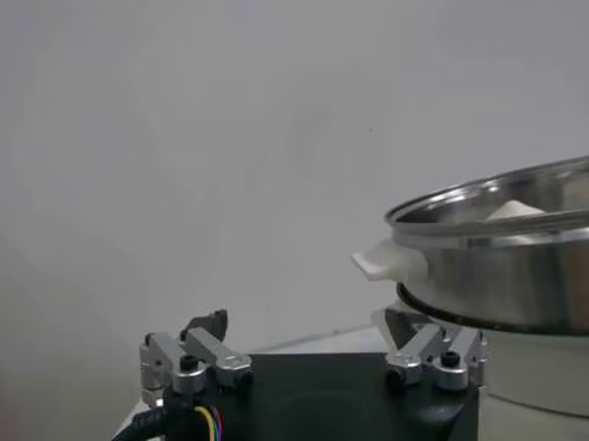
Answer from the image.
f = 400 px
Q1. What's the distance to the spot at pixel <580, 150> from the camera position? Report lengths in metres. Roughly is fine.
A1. Close to 0.65 m.

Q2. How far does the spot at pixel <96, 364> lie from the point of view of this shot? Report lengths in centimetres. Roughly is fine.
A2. Its depth is about 70 cm.

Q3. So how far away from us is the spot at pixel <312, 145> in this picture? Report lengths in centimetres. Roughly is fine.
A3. Close to 65 cm.

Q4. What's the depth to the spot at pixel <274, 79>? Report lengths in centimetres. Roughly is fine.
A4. Roughly 64 cm.

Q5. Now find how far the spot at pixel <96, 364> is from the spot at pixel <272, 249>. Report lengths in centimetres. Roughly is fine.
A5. 39 cm or so.

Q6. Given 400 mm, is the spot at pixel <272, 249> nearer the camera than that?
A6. nope

